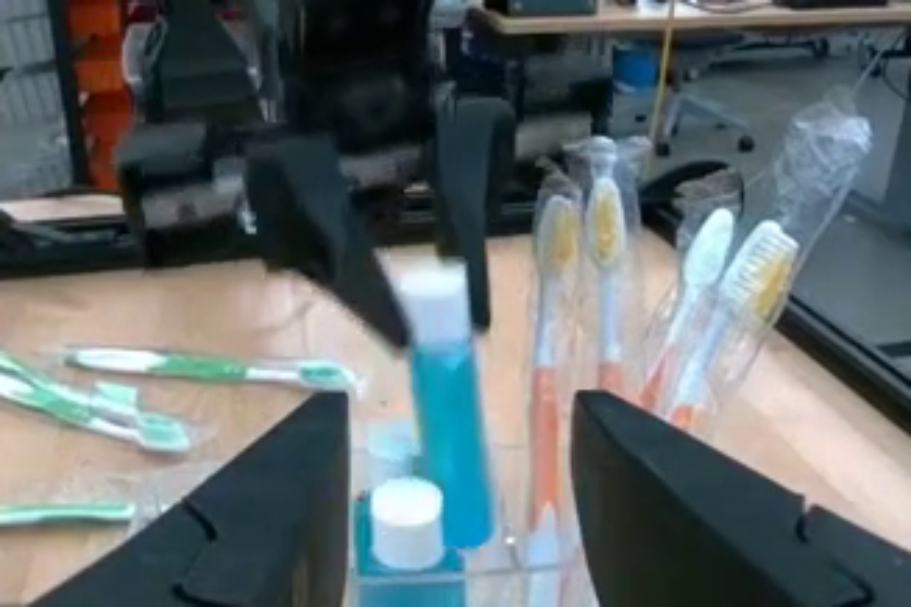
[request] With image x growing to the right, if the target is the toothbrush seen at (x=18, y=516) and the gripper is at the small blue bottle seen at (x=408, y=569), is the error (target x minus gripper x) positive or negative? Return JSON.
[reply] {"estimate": "negative"}
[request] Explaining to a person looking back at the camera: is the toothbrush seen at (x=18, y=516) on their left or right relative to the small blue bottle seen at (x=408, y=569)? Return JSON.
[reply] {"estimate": "right"}
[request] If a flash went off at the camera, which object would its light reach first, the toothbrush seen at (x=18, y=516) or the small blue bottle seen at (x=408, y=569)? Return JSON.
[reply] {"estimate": "the small blue bottle"}
